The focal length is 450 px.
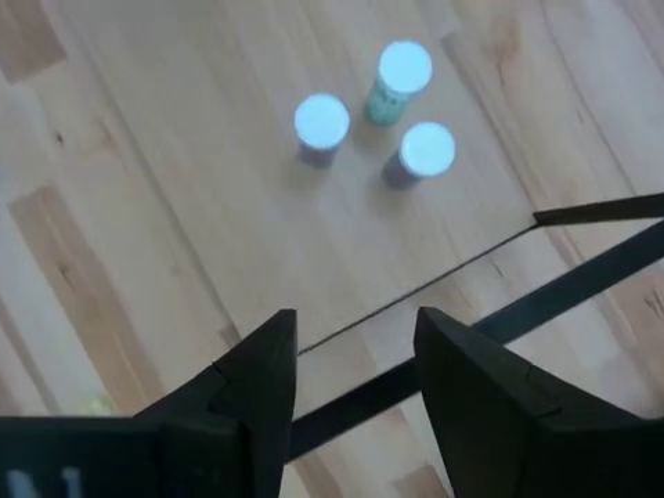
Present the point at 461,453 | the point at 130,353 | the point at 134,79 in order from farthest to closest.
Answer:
the point at 130,353 → the point at 134,79 → the point at 461,453

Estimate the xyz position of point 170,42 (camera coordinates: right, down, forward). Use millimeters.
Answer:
(-100, -129, 275)

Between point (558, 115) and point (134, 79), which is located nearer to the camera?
point (134, 79)

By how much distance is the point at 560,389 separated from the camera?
0.219 ft

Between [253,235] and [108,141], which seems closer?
[253,235]

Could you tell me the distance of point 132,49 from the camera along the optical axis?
27.4 centimetres

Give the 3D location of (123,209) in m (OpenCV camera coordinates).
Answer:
(-0.149, -0.028, 0.315)

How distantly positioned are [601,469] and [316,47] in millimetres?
279

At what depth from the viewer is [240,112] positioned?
0.277 meters

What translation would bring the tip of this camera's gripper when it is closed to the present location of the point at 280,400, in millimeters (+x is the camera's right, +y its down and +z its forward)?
(-16, 8, -29)

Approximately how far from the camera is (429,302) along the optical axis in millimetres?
326

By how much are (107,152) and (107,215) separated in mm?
45

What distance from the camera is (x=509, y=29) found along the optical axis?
332 mm

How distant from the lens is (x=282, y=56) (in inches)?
10.96

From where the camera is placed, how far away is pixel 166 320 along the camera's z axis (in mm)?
315

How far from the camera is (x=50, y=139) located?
0.313 m

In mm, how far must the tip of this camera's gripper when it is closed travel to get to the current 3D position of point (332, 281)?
168

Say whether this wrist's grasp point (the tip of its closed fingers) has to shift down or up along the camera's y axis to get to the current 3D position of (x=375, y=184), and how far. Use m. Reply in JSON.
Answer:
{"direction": "up", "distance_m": 0.059}

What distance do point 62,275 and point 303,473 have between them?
0.223 meters

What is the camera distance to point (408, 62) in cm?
22.0

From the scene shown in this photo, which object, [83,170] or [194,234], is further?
[83,170]

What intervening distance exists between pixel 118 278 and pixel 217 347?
8.7 centimetres

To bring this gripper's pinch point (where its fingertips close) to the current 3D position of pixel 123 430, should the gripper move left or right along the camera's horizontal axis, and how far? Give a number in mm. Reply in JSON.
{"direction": "left", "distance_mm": 23}

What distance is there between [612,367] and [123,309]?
356mm

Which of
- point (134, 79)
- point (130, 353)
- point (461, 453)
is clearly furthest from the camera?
point (130, 353)

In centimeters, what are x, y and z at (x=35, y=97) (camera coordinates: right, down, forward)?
(-21.3, -10.9, 31.3)

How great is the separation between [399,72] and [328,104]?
38 mm
